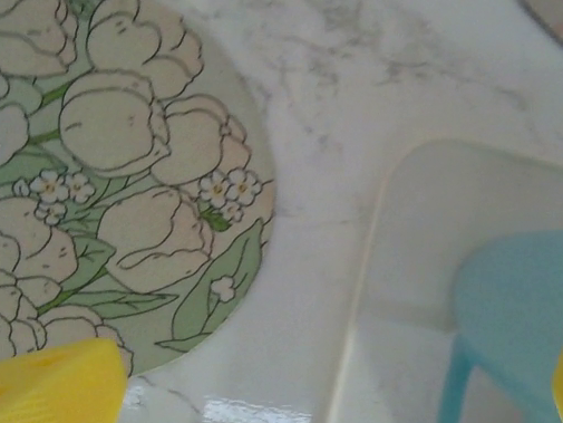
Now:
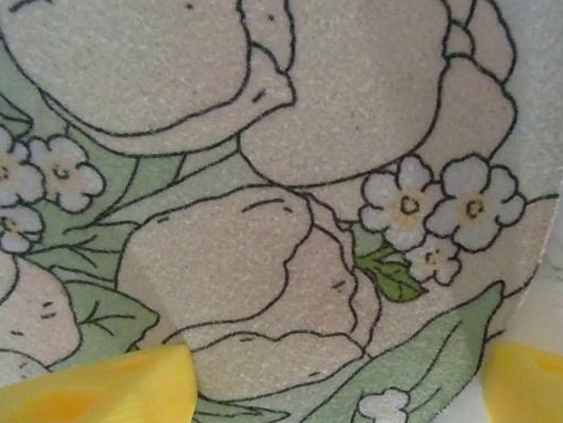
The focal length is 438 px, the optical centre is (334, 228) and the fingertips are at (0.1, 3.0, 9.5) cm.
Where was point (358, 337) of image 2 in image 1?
[206, 250]
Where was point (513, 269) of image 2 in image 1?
[263, 212]
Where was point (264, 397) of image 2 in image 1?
[166, 288]
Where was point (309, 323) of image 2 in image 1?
[183, 245]
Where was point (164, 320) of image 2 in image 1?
[118, 251]
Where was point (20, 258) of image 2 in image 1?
[53, 227]
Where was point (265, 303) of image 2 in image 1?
[164, 237]
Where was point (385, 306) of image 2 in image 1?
[215, 234]
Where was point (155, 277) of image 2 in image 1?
[115, 230]
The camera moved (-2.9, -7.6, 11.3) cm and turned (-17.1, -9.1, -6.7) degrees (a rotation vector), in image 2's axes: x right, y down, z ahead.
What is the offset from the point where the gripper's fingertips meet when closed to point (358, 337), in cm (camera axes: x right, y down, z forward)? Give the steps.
Match in image 1: (206, 250)
Lens distortion: small
Without the rotation = (206, 250) rotated by (17.1, 9.1, 6.7) degrees = (282, 107)
Disparity in y = 107 - 337 = -230 px
Pixels from centre = 107 - 228 = -121 px
Depth = (focal length * move down - pixels from centre * move ahead) / disparity = (438 * (-7.6) - (-121) * 11.3) / (-230) = (-3328.8 - (-1367.3)) / (-230) = -1961.5 / (-230) = 8.5 cm
Right of the camera = (x - centre x) * depth / focal length = (358 - 334) * 8.5 / 438 = 0.5 cm
Down from the camera = (y - centre y) * depth / focal length = (337 - 228) * 8.5 / 438 = 2.1 cm
Offset = (right, down, depth) - fingertips = (0.5, 2.1, 8.5) - (0.1, 3.0, 9.5) = (0.4, -0.9, -1.0) cm
Would the fingertips close on that exact spot? maybe
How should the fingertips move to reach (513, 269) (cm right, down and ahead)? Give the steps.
Match in image 1: (263, 212)
Lens distortion: small
Without the rotation = (263, 212) rotated by (17.1, 9.1, 6.7) degrees = (342, 72)
Disparity in y = 72 - 269 = -197 px
Pixels from centre = 72 - 228 = -156 px
Depth = (focal length * move down - pixels from centre * move ahead) / disparity = (438 * (-7.6) - (-156) * 11.3) / (-197) = (-3328.8 - (-1762.8)) / (-197) = -1566 / (-197) = 7.9 cm
Right of the camera = (x - centre x) * depth / focal length = (513 - 334) * 7.9 / 438 = 3.2 cm
Down from the camera = (y - centre y) * depth / focal length = (269 - 228) * 7.9 / 438 = 0.7 cm
Offset = (right, down, depth) - fingertips = (3.2, 0.7, 7.9) - (0.1, 3.0, 9.5) = (3.1, -2.3, -1.6) cm
Would the fingertips close on that exact spot? no
